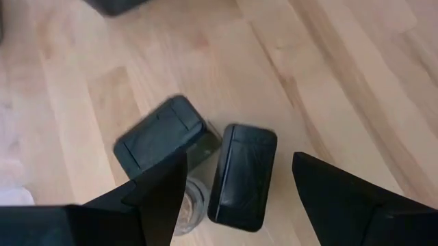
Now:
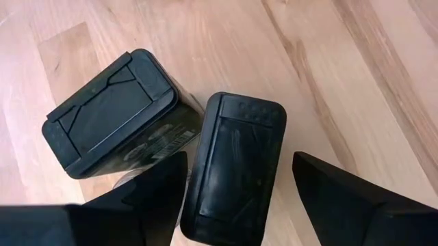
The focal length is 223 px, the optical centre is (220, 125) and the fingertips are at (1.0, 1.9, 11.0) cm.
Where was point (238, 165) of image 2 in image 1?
[246, 171]
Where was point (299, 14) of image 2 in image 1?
[291, 56]
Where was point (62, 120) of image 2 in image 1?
[126, 143]
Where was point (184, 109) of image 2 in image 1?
[207, 134]
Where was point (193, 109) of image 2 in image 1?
[213, 134]
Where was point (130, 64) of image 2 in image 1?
[172, 105]
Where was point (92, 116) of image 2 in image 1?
[147, 140]
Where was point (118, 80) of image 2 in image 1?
[164, 116]
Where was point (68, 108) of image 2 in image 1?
[131, 135]
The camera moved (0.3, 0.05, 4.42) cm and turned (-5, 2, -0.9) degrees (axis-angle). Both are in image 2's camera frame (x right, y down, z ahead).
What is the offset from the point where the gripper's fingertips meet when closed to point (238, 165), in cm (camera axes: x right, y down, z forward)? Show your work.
Match in image 1: (246, 171)
Lens distortion: small
Corrected for the turn = (246, 171) rotated by (5, -2, 0.9) degrees = (237, 151)
Shift in y = 151 - 165 = -14 px
Pixels from centre = 151 - 125 = 26 px
Depth = (focal length × move down - pixels from centre × move ahead) / shift = (223 × 0.05 - 26 × 4.42) / (-14) = (11.15 - 114.92) / (-14) = -103.77 / (-14) = 7.4 cm
Right of the camera = (x - centre x) × depth / focal length = (238 - 220) × 7.4 / 223 = 0.6 cm
Down from the camera = (y - centre y) × depth / focal length = (165 - 125) × 7.4 / 223 = 1.3 cm
From the fingertips = (right, down, depth) - fingertips = (0.6, 1.3, 7.4) - (1.0, 1.9, 11.0) = (-0.4, -0.6, -3.6) cm
Between the fingers? maybe
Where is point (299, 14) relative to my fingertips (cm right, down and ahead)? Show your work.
Match in image 1: (291, 56)
Lens distortion: small, but the point shifts too little to triangulate reliably
Depth by eye ≈ 16.8 cm
Right of the camera = (x - centre x) × depth / focal length = (299 - 220) × 16.8 / 223 = 6.0 cm
Down from the camera = (y - centre y) × depth / focal length = (14 - 125) × 16.8 / 223 = -8.4 cm
From the fingertips = (right, down, depth) - fingertips = (6.0, -8.4, 16.8) - (1.0, 1.9, 11.0) = (5.0, -10.3, 5.8) cm
Between the fingers? no
